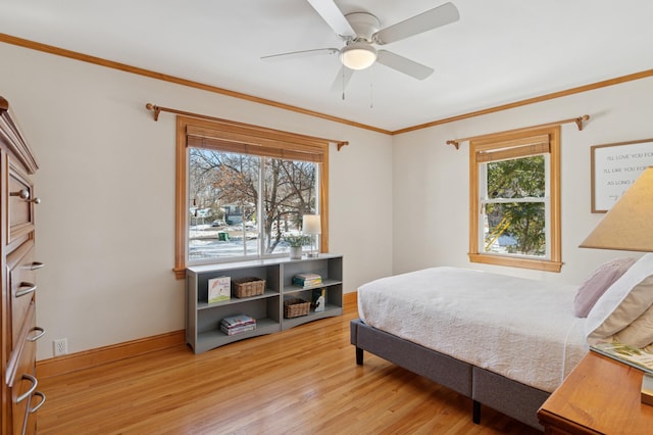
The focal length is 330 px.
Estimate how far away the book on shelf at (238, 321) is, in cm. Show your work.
Opposite edges: (220, 325), (255, 319)
Real size ≈ 35.2 cm
Size in pixels = √((255 - 220)² + (325 - 319)²) = 36 px
Distance = focal length × real size / size in pixels = 330 × 35.2 / 36 = 322.7 cm
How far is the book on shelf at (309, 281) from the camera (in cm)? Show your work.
Opposite edges: (291, 281), (322, 280)
Real size ≈ 35.3 cm
Size in pixels = √((322 - 291)² + (281 - 280)²) = 31 px
Distance = focal length × real size / size in pixels = 330 × 35.3 / 31 = 375.8 cm
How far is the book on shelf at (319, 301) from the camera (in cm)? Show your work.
Opposite edges: (319, 287), (317, 312)
Real size ≈ 29.5 cm
Size in pixels = √((319 - 317)² + (312 - 287)²) = 25 px
Distance = focal length × real size / size in pixels = 330 × 29.5 / 25 = 389.4 cm
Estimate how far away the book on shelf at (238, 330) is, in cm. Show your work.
Opposite edges: (220, 330), (256, 327)
Real size ≈ 35.3 cm
Size in pixels = √((256 - 220)² + (330 - 327)²) = 36 px
Distance = focal length × real size / size in pixels = 330 × 35.3 / 36 = 323.6 cm
